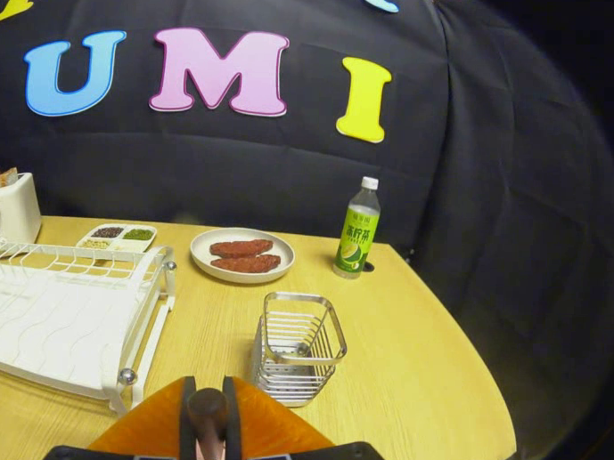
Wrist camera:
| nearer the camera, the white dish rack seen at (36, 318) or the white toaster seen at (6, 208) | The white dish rack |
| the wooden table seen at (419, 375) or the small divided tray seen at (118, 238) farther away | The small divided tray |
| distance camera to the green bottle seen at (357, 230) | 0.531 meters |
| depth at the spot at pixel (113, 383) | 0.151 meters |
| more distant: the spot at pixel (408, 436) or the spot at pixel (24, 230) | The spot at pixel (24, 230) |
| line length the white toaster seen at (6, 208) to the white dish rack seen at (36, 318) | 0.283 meters |
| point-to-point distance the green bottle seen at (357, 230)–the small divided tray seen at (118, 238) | 0.472 meters |
